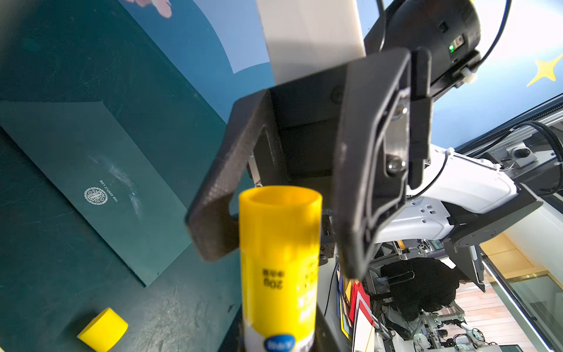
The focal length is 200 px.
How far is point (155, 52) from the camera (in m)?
0.40
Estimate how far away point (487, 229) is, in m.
0.31
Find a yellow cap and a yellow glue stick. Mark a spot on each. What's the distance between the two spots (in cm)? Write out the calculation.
Yellow cap: pixel (102, 333), depth ~ 16.8 cm
Yellow glue stick: pixel (290, 297), depth ~ 6.2 cm
Difference across the image ~ 17.6 cm
Depth difference = 16.8 - 6.2 = 10.6 cm
Total distance = sqrt(difference across the image**2 + depth difference**2) = sqrt(17.6**2 + 10.6**2) = 20.5 cm
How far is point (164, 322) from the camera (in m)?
0.22
